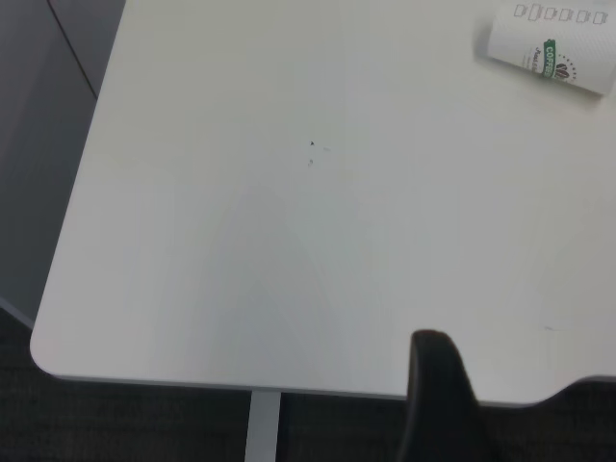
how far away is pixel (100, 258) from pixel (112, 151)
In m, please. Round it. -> It's about 0.11 meters.
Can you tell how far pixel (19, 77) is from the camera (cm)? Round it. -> Pixel (19, 77) sits about 87 centimeters away.
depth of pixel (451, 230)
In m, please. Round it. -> 0.52 meters or so.
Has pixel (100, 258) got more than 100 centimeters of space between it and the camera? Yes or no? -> no
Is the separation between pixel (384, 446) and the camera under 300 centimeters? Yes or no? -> yes
